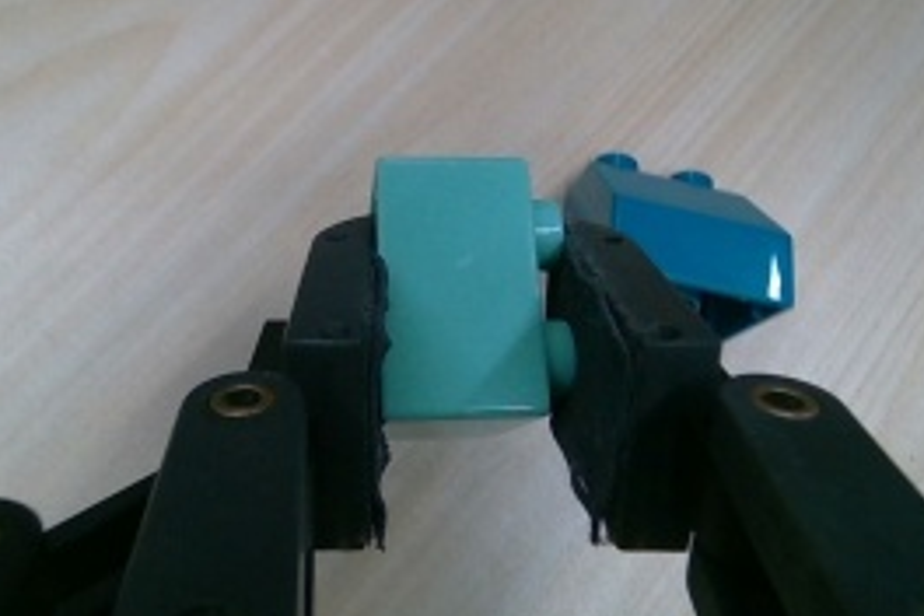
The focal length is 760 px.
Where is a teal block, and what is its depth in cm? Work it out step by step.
Position in the image: (467, 236)
Opposite edges: (467, 159), (477, 418)
Apparent span = sqrt((477 - 467)^2 + (418 - 159)^2) = 259 px
Real span: about 3.4 cm
Depth = focal length * real span / apparent span = 760 * 3.4 / 259 = 10.0 cm
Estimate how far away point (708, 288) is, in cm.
12.3
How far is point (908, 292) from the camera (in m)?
0.163
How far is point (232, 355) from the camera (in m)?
0.141
